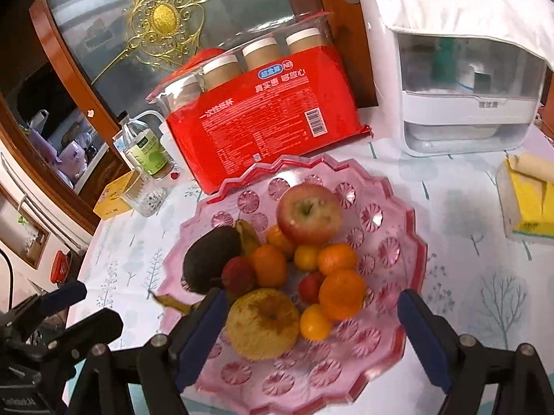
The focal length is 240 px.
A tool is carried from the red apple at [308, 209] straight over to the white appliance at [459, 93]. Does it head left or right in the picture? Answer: right
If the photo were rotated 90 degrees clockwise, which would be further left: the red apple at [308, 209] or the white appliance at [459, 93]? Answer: the red apple
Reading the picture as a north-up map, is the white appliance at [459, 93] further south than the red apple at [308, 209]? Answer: no
